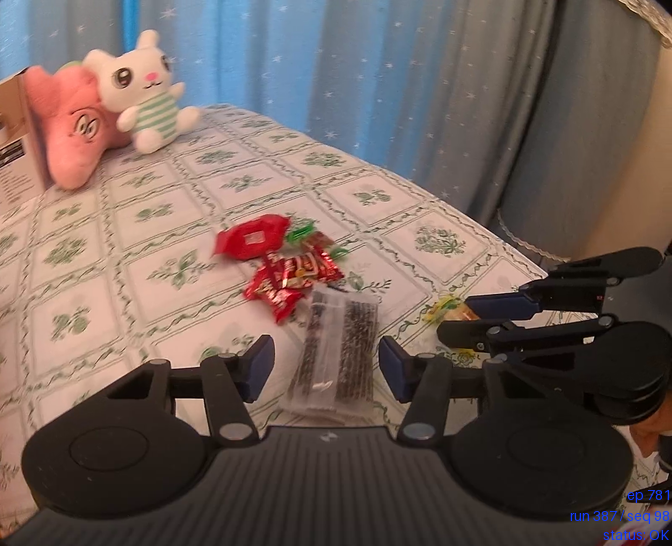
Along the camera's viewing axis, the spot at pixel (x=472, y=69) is 75.8 centimetres out.
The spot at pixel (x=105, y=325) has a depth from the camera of 17.4 centimetres.
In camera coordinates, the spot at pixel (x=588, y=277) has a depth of 14.4 centimetres.
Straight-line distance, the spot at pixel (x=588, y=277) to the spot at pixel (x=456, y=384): 13.7 centimetres.
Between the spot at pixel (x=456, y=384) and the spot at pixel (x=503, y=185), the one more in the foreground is the spot at pixel (x=456, y=384).
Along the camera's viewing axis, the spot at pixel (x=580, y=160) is 69.8 centimetres out.
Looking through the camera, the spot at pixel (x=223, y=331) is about 18.6 centimetres away.
